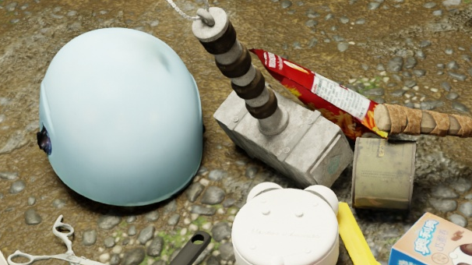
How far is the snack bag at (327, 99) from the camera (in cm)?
94.8
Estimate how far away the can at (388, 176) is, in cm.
88.9
